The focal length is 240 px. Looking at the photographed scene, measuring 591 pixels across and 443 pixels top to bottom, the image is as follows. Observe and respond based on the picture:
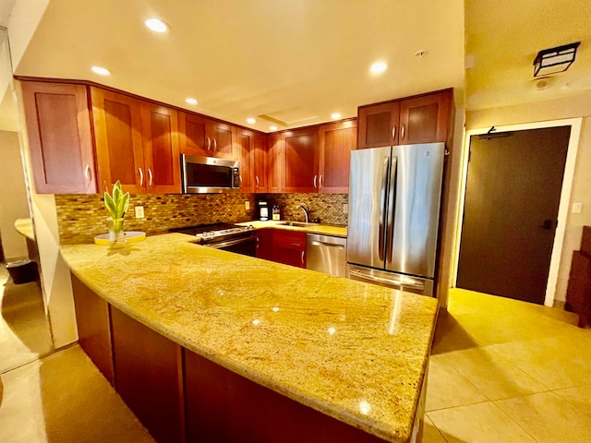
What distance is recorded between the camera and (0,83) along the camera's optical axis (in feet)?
5.77

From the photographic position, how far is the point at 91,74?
1755 mm

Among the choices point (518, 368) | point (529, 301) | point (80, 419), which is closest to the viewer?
point (80, 419)

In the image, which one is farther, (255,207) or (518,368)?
(255,207)

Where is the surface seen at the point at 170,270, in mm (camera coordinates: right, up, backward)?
(-722, -285, -1380)

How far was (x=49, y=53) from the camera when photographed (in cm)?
148

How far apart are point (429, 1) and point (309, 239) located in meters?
2.28

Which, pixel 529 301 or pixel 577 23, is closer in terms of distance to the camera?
pixel 577 23

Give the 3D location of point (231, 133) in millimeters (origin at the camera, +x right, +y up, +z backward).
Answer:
(-825, 1134, -3076)

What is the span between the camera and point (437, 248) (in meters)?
2.19

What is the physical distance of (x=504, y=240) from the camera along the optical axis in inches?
119

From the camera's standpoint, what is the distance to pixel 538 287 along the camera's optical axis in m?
2.90

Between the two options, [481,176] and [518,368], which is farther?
[481,176]

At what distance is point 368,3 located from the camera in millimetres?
1095

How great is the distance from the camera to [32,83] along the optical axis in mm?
1783

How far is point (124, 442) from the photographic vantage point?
52.6 inches

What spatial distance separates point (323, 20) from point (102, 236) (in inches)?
93.4

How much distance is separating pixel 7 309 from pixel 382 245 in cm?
385

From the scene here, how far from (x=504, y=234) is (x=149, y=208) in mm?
4268

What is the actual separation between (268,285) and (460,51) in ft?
5.93

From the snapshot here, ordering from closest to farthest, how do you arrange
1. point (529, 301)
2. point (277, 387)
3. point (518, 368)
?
point (277, 387) < point (518, 368) < point (529, 301)

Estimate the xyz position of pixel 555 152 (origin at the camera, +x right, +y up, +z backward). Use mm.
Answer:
(2943, 779, -2709)

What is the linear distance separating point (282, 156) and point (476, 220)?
2.77 metres
